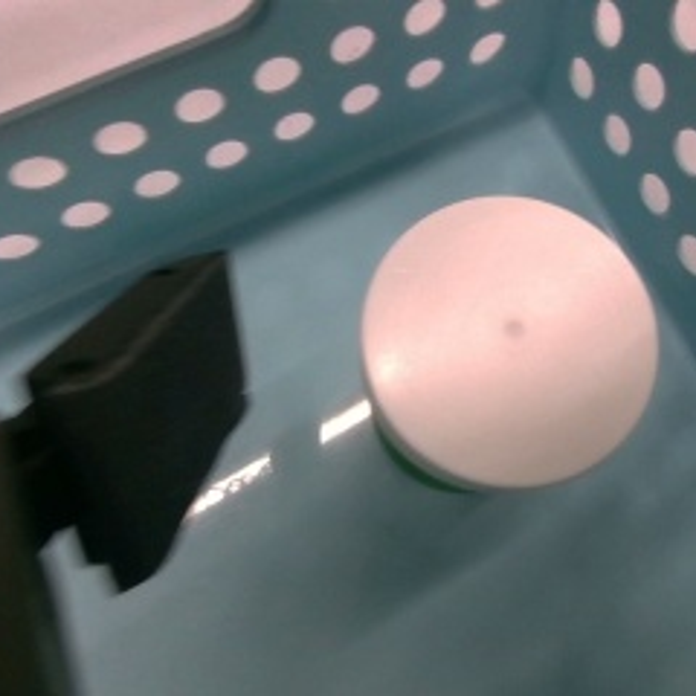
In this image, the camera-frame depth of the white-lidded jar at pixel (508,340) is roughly 0.084 m.
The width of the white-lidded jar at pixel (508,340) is 0.039 m.
